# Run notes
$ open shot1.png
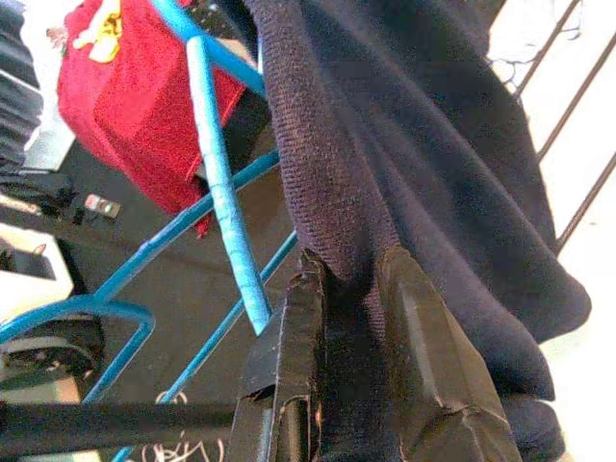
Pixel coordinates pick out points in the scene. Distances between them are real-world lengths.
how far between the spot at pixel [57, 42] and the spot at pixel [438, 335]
154.3 centimetres.
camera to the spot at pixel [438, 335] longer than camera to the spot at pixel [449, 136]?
No.
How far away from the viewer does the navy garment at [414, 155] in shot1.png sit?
15.5 centimetres.
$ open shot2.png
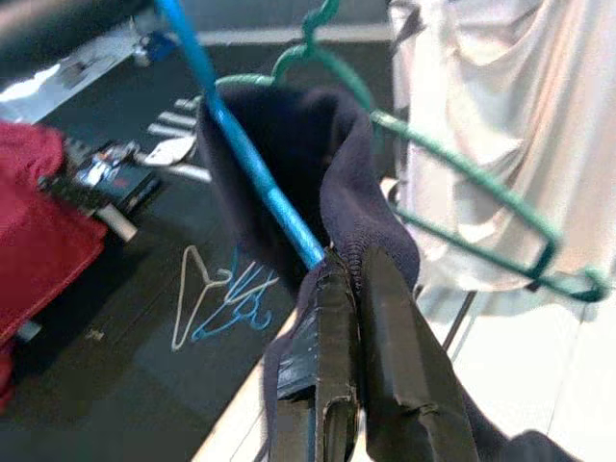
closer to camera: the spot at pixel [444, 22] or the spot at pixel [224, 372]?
The spot at pixel [444, 22].
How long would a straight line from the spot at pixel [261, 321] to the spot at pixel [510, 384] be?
59.3 centimetres.
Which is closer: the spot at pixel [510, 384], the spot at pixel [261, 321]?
The spot at pixel [510, 384].
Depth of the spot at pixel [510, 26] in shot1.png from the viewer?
89.9 centimetres.
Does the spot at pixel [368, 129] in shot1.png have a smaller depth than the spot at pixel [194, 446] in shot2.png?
Yes.
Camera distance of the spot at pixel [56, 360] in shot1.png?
123.6 centimetres.
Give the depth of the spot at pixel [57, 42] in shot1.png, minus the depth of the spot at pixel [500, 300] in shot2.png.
28.3 centimetres.
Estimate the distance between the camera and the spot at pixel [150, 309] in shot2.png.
114.2 centimetres.
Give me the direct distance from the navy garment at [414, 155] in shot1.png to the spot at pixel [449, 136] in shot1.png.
1.9 centimetres.
